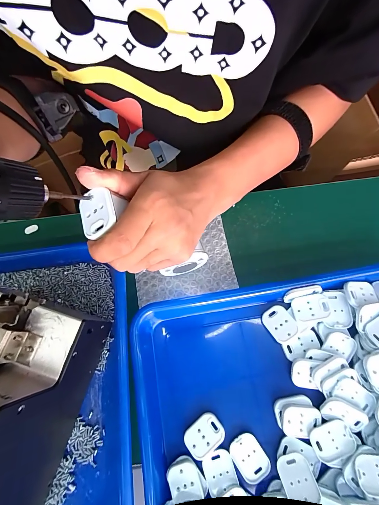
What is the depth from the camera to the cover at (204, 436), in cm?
25.7
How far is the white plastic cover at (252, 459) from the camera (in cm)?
25.1
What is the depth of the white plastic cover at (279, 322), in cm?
28.5
